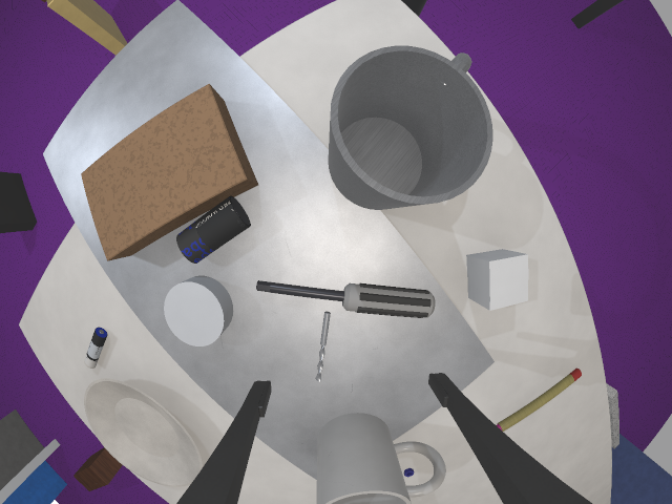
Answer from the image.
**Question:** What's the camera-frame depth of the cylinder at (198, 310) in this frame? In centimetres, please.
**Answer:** ~19 cm

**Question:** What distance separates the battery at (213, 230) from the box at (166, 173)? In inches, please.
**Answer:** ~2 in

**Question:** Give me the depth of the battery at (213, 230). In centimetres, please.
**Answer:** ~18 cm

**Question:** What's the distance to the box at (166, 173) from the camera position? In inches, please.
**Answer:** ~7 in

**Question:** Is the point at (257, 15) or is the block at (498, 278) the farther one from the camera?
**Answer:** The point at (257, 15)

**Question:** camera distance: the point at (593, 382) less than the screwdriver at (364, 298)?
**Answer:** Nope

